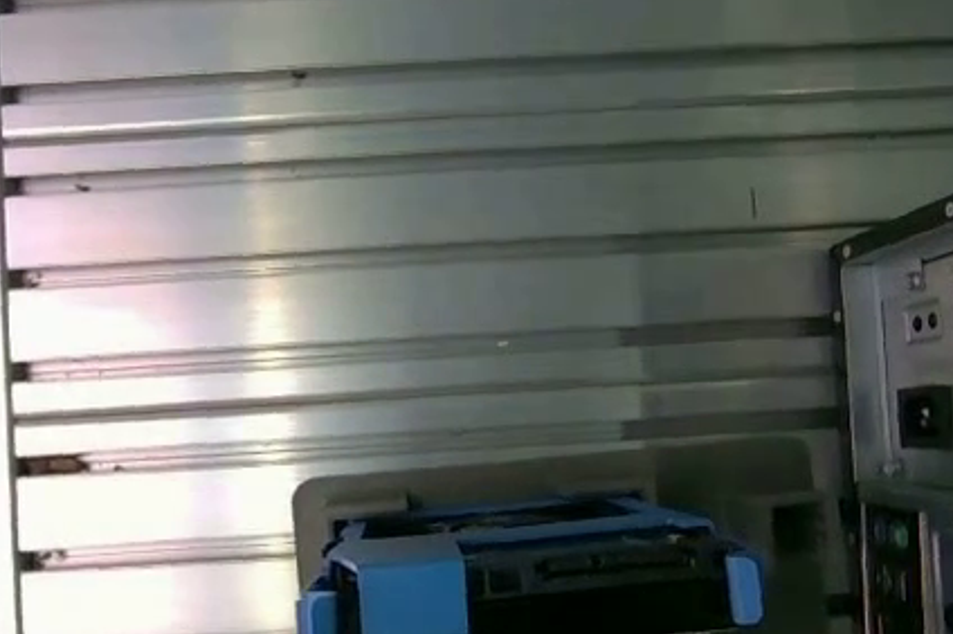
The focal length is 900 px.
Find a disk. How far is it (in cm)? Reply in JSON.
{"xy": [522, 594], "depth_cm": 22.2}
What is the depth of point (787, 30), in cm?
39.0
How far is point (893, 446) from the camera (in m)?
0.366
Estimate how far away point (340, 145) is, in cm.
38.6
